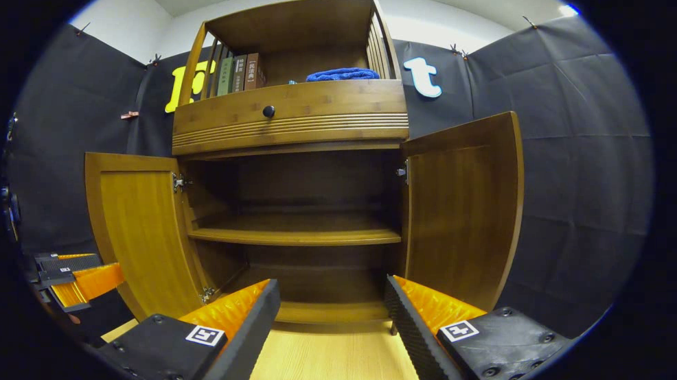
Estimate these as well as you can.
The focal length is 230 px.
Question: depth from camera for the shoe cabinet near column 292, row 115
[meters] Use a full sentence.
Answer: The shoe cabinet near column 292, row 115 sits 0.416m from the camera.

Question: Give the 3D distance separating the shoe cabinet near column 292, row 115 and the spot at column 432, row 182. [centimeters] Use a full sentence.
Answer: The distance from the shoe cabinet near column 292, row 115 to the spot at column 432, row 182 is 30.2cm.

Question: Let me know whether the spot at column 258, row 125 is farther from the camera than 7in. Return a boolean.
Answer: True

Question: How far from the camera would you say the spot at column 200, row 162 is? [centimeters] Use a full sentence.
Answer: Relative to the camera, the spot at column 200, row 162 sits at a depth of 55.1cm.

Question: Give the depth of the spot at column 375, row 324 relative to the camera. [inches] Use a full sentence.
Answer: The spot at column 375, row 324 lies at roughly 22.9in from the camera.

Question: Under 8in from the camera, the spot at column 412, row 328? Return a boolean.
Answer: True

